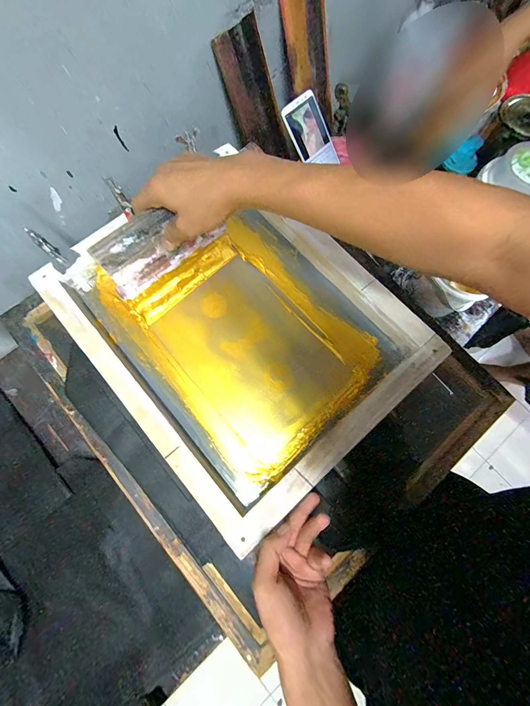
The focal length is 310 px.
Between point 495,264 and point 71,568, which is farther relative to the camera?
point 71,568

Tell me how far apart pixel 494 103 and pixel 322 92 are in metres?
0.352

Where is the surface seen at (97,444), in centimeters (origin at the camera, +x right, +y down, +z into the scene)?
(-22.9, 12.5, 43.0)

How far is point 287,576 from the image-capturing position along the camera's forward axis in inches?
13.44

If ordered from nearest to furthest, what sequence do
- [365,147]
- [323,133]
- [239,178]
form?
[239,178] < [323,133] < [365,147]

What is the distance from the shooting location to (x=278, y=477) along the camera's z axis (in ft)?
1.291

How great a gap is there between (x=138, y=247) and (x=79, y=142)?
27.0 centimetres

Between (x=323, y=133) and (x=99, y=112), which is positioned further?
(x=323, y=133)

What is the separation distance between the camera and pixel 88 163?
507 mm

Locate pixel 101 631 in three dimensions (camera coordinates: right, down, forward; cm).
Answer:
(-26.4, 45.0, 50.7)

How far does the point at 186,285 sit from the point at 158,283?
45 millimetres

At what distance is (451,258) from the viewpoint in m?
0.253

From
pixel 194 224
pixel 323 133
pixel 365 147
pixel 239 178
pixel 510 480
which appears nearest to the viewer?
pixel 239 178

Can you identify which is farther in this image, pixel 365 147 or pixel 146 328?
pixel 365 147

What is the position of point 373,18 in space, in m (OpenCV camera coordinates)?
(0.239, -0.740, 0.693)

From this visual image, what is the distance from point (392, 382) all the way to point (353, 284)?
0.468 ft

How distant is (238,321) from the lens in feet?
1.502

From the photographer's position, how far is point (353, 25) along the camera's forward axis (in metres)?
0.721

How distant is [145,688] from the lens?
480 millimetres

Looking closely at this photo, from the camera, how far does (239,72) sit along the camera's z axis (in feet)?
1.690

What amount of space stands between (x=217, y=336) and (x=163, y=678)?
0.539 m

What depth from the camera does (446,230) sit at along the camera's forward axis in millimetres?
242

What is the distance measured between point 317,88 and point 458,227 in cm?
58.0
